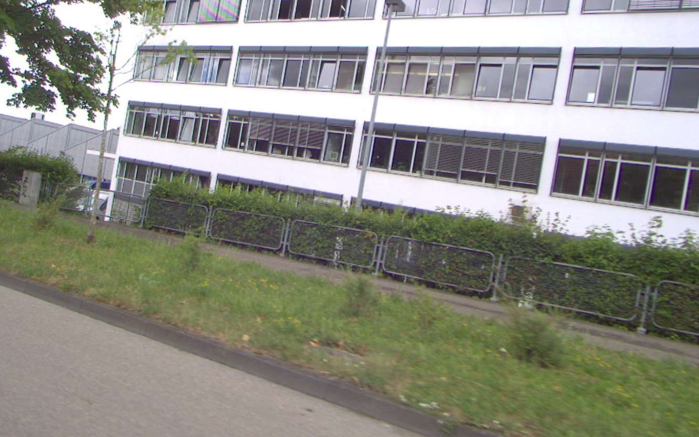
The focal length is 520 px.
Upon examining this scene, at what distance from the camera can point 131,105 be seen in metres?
33.8

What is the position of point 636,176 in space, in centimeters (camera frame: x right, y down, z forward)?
(1362, -198, 2587)

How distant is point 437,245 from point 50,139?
7396 cm

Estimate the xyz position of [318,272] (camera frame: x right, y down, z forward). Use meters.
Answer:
(-0.66, 1.07, 10.67)

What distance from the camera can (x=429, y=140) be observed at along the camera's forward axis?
2467 centimetres

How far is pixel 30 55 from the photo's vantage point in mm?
16300

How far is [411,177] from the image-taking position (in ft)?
81.8

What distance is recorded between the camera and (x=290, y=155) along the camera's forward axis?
2935cm

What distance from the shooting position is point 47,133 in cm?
7406

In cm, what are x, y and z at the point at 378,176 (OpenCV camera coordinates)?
(136, -201, 2570)

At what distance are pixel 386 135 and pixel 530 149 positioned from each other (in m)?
7.74

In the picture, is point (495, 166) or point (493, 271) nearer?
point (493, 271)

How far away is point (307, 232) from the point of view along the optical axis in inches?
491

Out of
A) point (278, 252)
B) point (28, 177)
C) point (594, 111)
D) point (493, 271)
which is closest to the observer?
point (493, 271)

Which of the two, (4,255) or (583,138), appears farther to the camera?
(583,138)

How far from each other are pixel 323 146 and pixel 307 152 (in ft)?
4.38

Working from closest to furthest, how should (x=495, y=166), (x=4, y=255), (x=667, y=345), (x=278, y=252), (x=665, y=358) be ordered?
(x=4, y=255) < (x=665, y=358) < (x=667, y=345) < (x=278, y=252) < (x=495, y=166)

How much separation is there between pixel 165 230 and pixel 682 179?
23.0 metres

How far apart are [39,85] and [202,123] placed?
1676cm

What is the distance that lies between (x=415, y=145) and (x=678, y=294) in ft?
54.1

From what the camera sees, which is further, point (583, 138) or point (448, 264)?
point (583, 138)

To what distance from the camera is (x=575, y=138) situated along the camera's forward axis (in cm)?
2187

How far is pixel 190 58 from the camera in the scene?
8.52m
